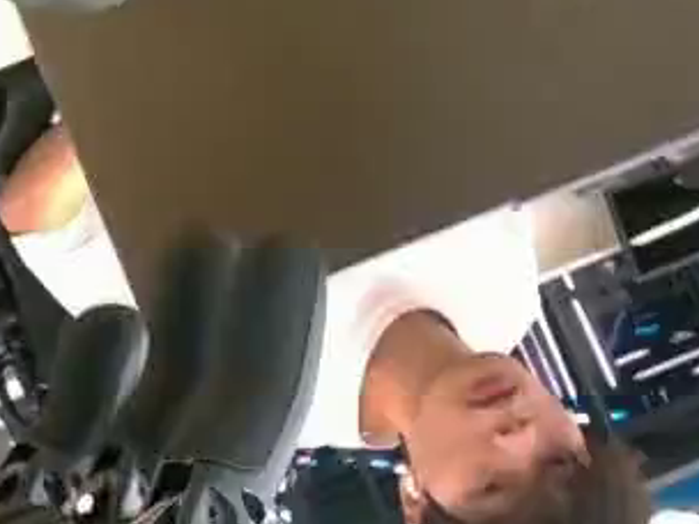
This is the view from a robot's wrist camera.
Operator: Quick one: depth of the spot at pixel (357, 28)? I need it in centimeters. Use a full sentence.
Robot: The estimated depth of the spot at pixel (357, 28) from the camera is 39.9 centimeters.
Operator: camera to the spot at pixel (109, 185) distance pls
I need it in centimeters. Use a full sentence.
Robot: From the lens, the spot at pixel (109, 185) is about 36.2 centimeters away.
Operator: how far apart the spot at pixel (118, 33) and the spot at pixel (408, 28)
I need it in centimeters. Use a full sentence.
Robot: The spot at pixel (118, 33) and the spot at pixel (408, 28) sit about 11.3 centimeters from each other.
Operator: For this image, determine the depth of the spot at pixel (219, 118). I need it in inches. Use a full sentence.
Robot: The spot at pixel (219, 118) is at a depth of 14.9 inches.
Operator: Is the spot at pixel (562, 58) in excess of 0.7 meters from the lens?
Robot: No.
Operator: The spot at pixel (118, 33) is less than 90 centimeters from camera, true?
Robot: Yes.
